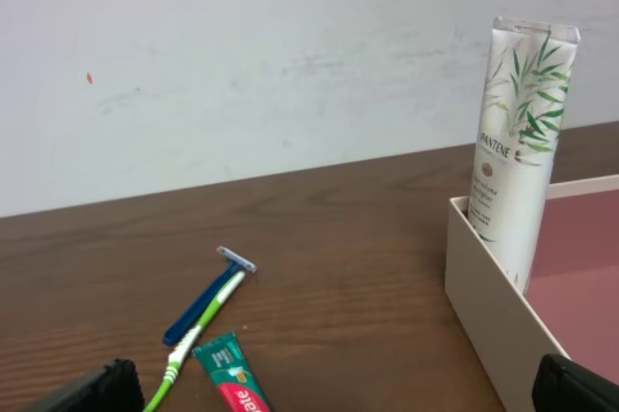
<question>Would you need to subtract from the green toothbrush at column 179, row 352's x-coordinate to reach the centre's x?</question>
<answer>no</answer>
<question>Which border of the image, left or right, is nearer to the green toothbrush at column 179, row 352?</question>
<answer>left</answer>
